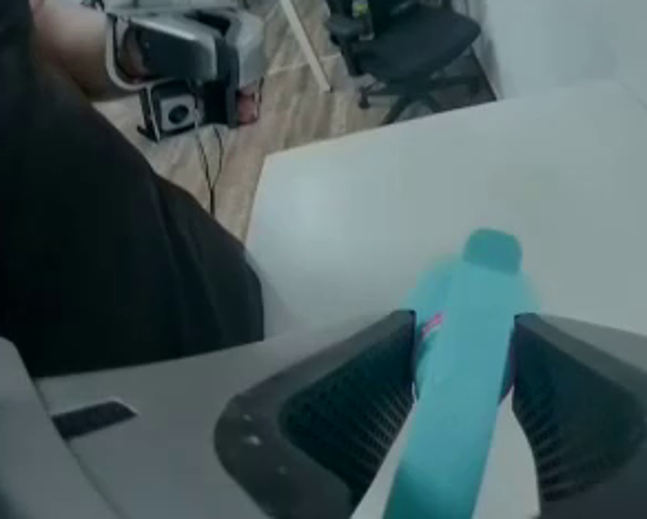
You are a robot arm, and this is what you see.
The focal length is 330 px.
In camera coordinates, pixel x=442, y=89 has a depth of 146.4 centimetres.
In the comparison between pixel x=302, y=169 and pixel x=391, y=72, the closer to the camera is pixel x=302, y=169.
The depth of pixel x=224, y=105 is 27.4 centimetres.
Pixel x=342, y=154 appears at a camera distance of 49.6 centimetres.
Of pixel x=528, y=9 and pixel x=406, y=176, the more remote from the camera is pixel x=528, y=9.
